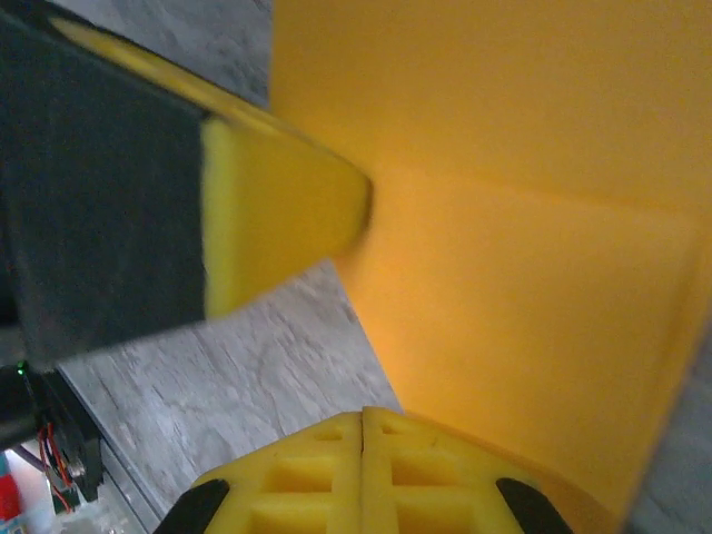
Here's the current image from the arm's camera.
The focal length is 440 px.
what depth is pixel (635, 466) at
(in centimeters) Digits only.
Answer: 7.1
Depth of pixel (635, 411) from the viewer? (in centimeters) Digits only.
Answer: 6.9
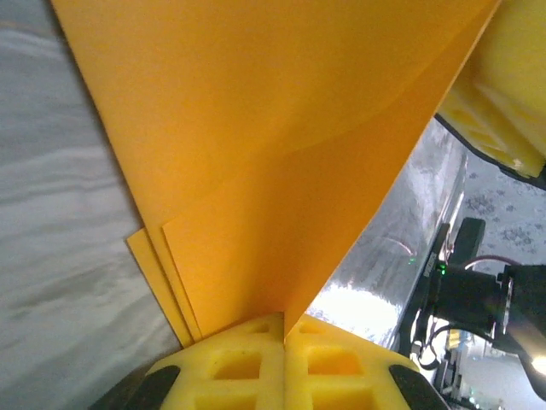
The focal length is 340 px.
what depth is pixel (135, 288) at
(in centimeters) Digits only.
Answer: 6.5
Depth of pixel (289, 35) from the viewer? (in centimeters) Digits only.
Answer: 7.0
